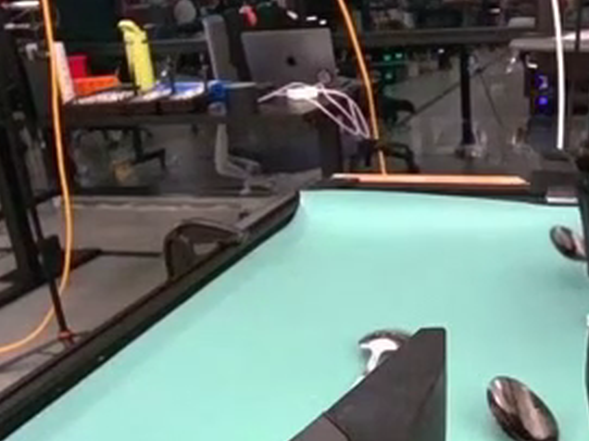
How much farther away does pixel (283, 131) sit than the dark-bowled spoon at (520, 411)? I need it in millimeters.

1948 millimetres

Does the camera see pixel (390, 70) from a shorter distance than pixel (437, 259)? (yes/no)

No

Could you estimate how far pixel (370, 118) is from the camera? I need it in millimeters.

2427 millimetres

Tell me the distance from the viewpoint to pixel (374, 276). I need it in millimeters.

622 millimetres

From the camera, how far is pixel (287, 281)? I need it in millimeters.

640 millimetres

the depth at pixel (192, 431)? I need it in millimeters.

449 millimetres

I want to know how far the dark-bowled spoon at (520, 411) is from pixel (287, 281). I need it in millimeters.

298 millimetres

